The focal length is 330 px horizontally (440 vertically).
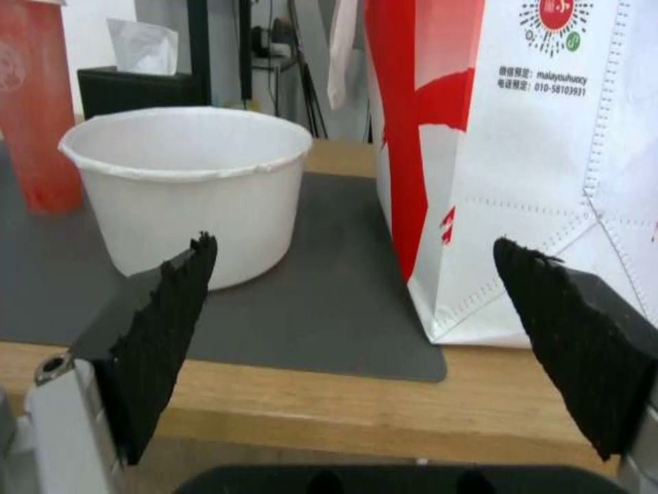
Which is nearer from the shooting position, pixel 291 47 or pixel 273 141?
pixel 273 141

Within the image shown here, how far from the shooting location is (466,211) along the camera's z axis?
24.2 centimetres

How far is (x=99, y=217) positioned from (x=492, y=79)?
0.325 meters

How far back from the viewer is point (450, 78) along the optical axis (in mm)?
230

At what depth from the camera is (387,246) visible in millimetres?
413

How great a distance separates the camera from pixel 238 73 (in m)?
1.394

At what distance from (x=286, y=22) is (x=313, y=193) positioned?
93.20 inches

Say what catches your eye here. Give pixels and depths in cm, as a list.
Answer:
- tall red cup (34, 110): 36.4 cm
- black tissue box (133, 89): 65.4 cm
- white-and-red takeout bag (521, 157): 22.9 cm
- white round bowl (188, 186): 25.7 cm

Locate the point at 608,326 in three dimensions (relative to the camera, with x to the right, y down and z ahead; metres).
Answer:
(0.065, 0.014, 0.077)

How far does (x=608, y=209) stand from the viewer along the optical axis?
0.233m

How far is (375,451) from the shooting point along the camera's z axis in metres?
0.229

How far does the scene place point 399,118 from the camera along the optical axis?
276mm

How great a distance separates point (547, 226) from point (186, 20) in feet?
3.455

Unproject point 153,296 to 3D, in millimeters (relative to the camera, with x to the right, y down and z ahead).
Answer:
(-46, 10, 87)

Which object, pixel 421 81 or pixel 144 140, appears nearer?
pixel 421 81

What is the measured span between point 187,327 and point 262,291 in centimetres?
21.6

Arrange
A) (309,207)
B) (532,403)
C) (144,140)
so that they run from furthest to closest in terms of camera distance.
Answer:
(309,207)
(144,140)
(532,403)

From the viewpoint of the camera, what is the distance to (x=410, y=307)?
0.321 meters
